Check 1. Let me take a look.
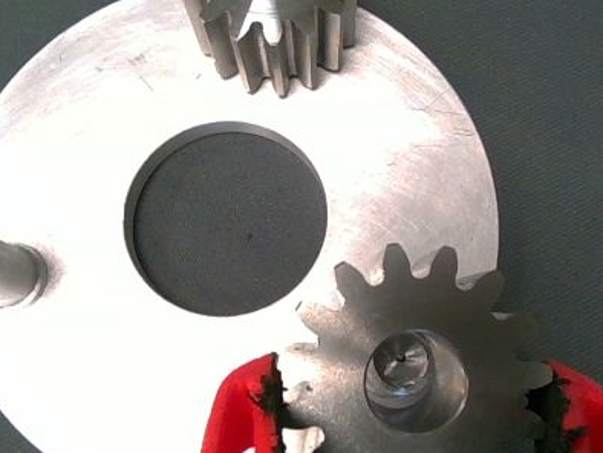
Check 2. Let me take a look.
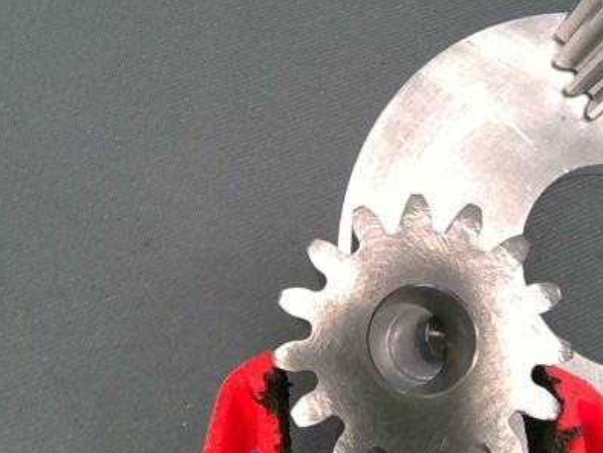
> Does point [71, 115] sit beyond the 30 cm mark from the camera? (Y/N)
N.
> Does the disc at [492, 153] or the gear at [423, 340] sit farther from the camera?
The disc.
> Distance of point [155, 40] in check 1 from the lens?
Roughly 16.1 cm.
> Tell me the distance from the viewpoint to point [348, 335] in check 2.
Roughly 8.4 cm.
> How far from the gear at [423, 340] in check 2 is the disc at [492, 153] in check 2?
Roughly 6.5 cm.
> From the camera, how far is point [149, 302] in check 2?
Roughly 13.5 cm.
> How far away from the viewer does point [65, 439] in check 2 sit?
Roughly 12.7 cm.
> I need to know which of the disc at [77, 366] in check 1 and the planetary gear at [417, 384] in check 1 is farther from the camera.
The disc.
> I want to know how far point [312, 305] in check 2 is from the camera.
Roughly 8.7 cm.
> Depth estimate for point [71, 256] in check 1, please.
Roughly 14.8 cm.
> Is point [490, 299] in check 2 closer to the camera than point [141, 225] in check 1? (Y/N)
Y.
